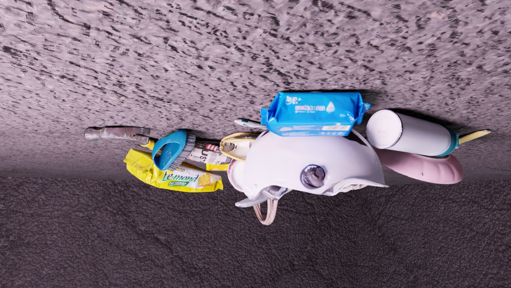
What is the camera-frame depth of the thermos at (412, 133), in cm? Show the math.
Opposite edges: (366, 126), (458, 140)
Actual size parallel to the image plane ≈ 17.3 cm
Size in pixels = sqrt((458 - 366)^2 + (140 - 126)^2) = 93 px
Focal length ≈ 370 px
Distance = focal length * actual size / size in pixels = 370 * 17.3 / 93 = 68.8 cm
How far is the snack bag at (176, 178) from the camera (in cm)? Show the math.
Opposite edges: (123, 160), (223, 187)
Actual size parallel to the image plane ≈ 28.1 cm
Size in pixels = sqrt((223 - 123)^2 + (187 - 160)^2) = 104 px
Distance = focal length * actual size / size in pixels = 370 * 28.1 / 104 = 100.0 cm
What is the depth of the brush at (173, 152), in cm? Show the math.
Opposite edges: (187, 132), (156, 167)
Actual size parallel to the image plane ≈ 10.4 cm
Size in pixels = sqrt((187 - 156)^2 + (167 - 132)^2) = 47 px
Distance = focal length * actual size / size in pixels = 370 * 10.4 / 47 = 81.9 cm
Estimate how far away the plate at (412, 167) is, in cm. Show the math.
Opposite edges: (380, 162), (462, 170)
Actual size parallel to the image plane ≈ 17.9 cm
Size in pixels = sqrt((462 - 380)^2 + (170 - 162)^2) = 82 px
Distance = focal length * actual size / size in pixels = 370 * 17.9 / 82 = 80.8 cm
